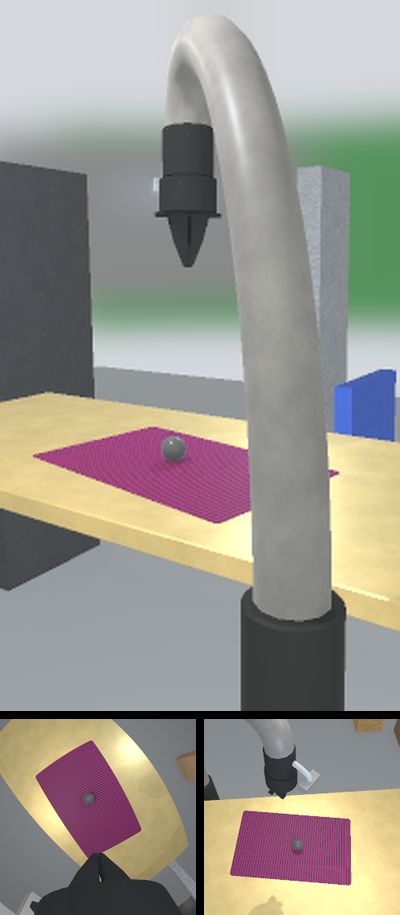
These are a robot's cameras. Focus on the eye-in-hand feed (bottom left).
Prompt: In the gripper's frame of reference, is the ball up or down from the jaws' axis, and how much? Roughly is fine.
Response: up: 5 cm

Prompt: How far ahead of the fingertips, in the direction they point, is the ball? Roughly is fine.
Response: approx. 27 cm

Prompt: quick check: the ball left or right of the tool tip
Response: left

